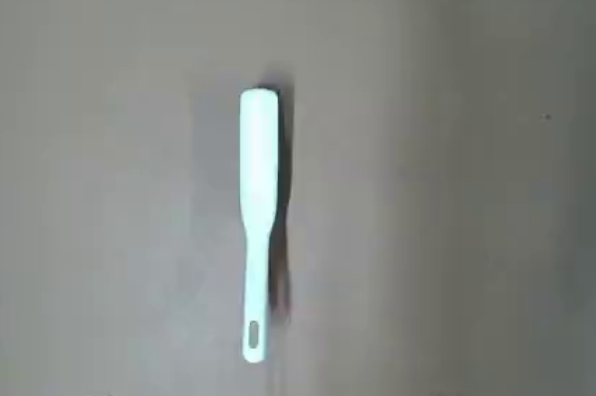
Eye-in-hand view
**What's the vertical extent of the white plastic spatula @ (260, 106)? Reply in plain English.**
Its top is 3.2 in up.

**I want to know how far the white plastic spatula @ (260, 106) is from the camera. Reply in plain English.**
Maybe 21.6 in.

